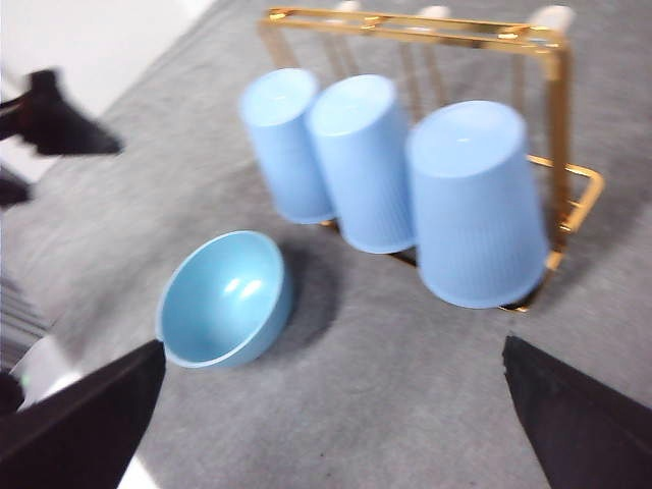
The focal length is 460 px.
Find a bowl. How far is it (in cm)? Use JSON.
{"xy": [225, 306], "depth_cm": 42.1}
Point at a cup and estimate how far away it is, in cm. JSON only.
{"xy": [479, 216], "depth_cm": 23.9}
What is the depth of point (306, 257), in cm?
43.1
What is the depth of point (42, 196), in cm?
74.2
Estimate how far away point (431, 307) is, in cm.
35.0
